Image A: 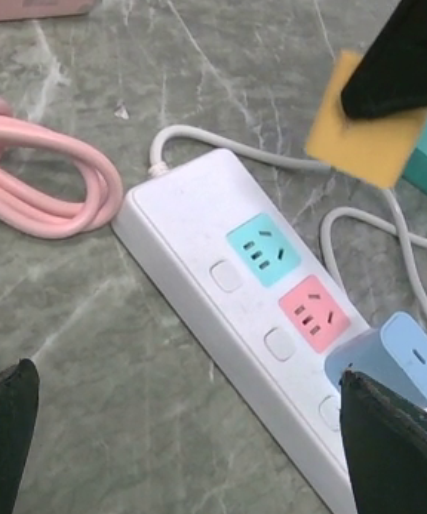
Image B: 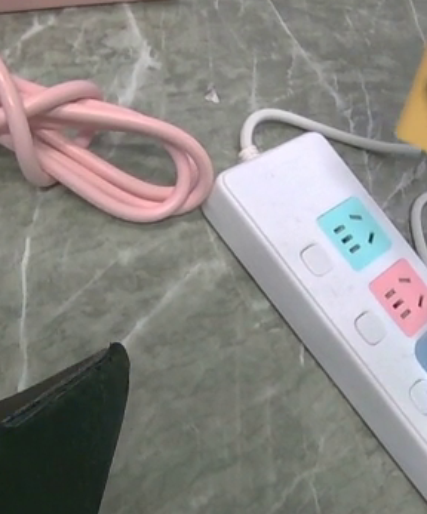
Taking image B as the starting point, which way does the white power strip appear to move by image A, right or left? left
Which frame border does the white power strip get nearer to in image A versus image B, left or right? left
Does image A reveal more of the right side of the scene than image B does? yes
